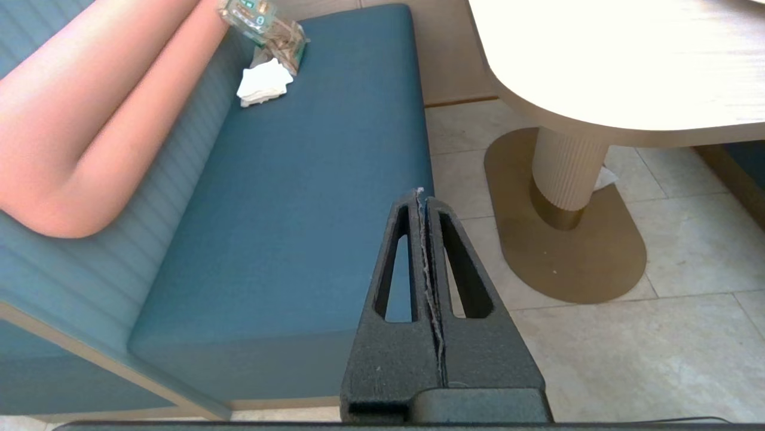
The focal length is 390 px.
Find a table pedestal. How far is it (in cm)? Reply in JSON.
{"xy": [569, 235], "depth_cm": 116.0}
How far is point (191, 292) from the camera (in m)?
0.673
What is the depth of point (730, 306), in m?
0.976
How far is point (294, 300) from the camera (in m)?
0.628
